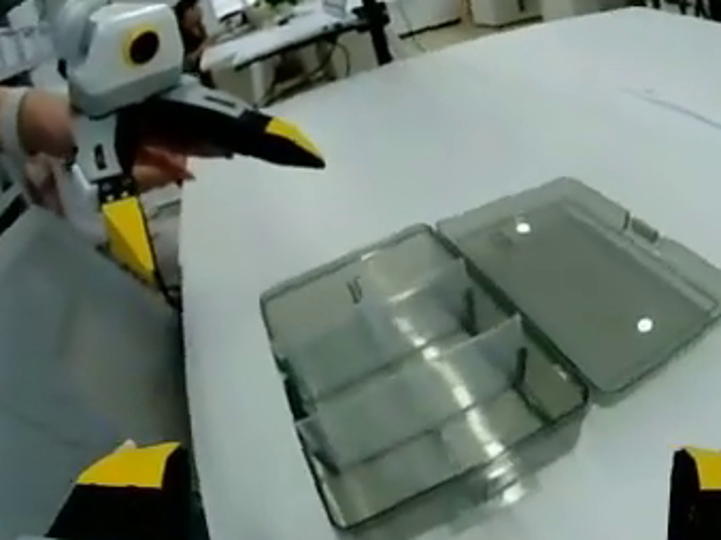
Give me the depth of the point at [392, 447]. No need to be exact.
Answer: 0.22 metres
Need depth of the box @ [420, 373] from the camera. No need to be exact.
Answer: 0.19 metres
